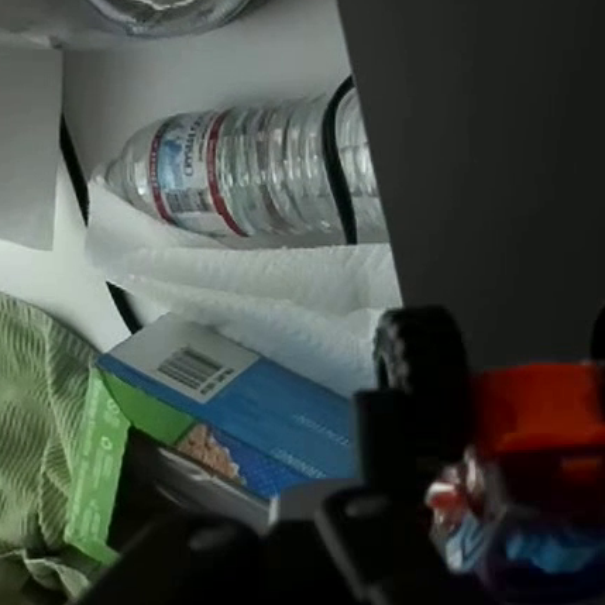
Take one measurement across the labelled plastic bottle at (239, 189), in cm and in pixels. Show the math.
Actual size ~ 6.2 cm
Opposite edges: (227, 109), (246, 236)
Apparent size = sqrt((246 - 227)**2 + (236 - 109)**2) = 128 px
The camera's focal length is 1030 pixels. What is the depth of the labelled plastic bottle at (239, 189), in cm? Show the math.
Depth = focal length * actual size / apparent size = 1030 * 6.2 / 128 = 49.9 cm
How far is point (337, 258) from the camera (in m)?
0.483
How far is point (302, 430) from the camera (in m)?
0.545
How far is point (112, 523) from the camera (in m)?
0.598
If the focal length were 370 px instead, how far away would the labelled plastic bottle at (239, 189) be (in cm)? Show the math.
Depth = focal length * actual size / apparent size = 370 * 6.2 / 128 = 17.9 cm
